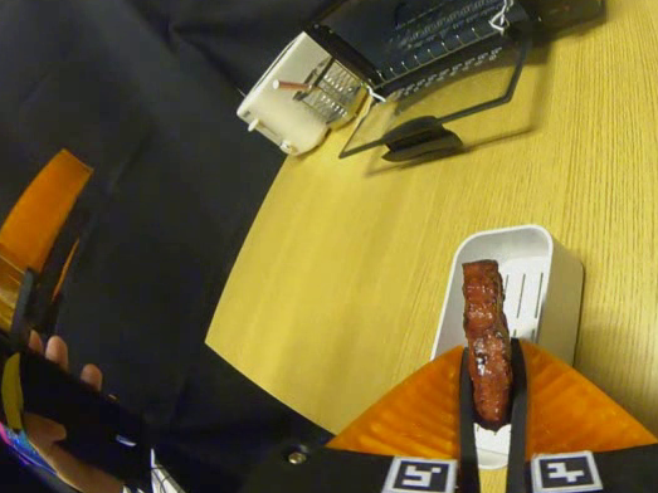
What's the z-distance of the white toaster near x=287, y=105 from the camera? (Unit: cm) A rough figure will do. About 62 centimeters
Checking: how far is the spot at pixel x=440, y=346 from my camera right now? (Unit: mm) About 204 millimeters
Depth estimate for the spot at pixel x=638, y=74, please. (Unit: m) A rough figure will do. About 0.20 meters
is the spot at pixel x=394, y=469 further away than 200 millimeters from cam No
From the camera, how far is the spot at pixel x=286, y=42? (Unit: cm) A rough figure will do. About 89 centimeters
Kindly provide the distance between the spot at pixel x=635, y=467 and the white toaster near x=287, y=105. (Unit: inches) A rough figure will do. About 26 inches
